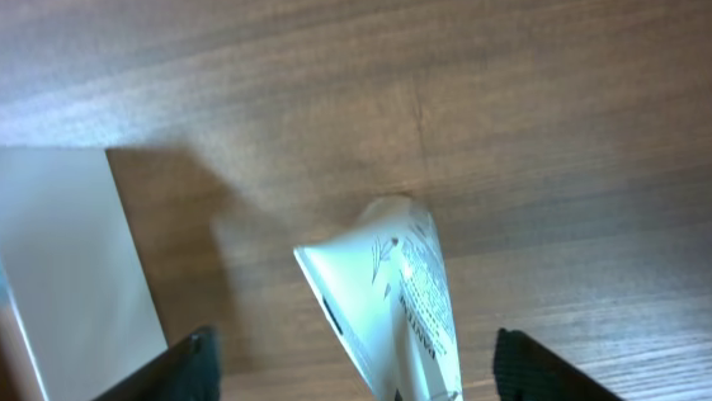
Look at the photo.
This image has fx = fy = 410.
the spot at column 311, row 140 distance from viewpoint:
0.29m
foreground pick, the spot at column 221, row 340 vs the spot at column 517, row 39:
the spot at column 517, row 39
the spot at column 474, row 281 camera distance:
0.29m
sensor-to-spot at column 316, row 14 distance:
0.28m
